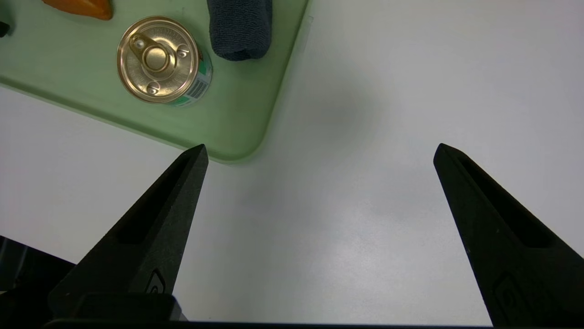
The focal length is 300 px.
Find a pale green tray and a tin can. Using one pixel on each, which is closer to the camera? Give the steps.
Pale green tray: pixel (59, 46), depth: about 26.8 cm
Tin can: pixel (165, 69), depth: about 22.5 cm
Compare the depths: 22.5 < 26.8
Closer to the camera: tin can
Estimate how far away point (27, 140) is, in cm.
27.8
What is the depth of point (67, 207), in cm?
27.8
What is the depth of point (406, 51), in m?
0.244
